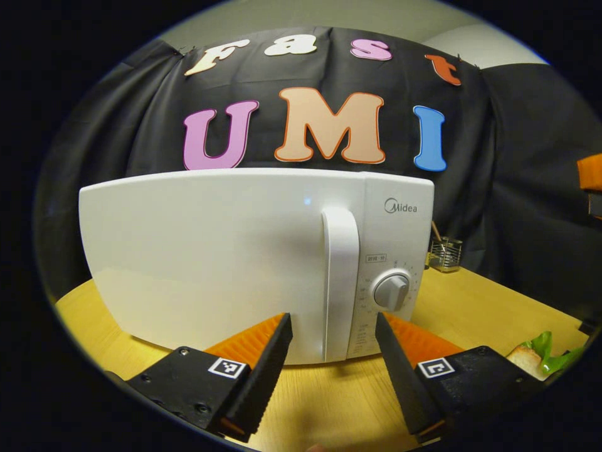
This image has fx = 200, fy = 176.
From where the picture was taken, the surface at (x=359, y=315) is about 0.163 m away.
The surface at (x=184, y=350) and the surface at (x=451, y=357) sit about 0.130 m from each other.
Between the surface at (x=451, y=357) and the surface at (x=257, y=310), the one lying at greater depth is the surface at (x=257, y=310).
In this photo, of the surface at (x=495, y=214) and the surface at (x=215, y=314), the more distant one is the surface at (x=495, y=214).
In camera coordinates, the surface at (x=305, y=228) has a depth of 0.144 m.
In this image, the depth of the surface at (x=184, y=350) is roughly 0.070 m.
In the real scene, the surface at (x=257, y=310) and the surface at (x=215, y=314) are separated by 0.044 m, point to point.
